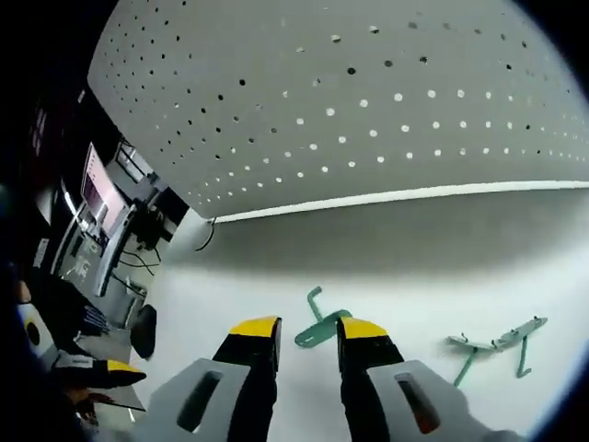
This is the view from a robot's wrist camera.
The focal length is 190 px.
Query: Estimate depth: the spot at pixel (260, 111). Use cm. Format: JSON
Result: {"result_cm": 13.5}
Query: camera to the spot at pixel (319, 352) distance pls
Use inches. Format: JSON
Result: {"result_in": 4.9}
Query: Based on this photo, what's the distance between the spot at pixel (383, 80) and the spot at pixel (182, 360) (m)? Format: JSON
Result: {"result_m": 0.343}
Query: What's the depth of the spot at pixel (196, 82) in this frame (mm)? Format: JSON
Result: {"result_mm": 112}
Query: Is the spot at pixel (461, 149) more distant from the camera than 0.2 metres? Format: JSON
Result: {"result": false}
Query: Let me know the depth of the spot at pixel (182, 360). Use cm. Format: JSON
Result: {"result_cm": 16.2}
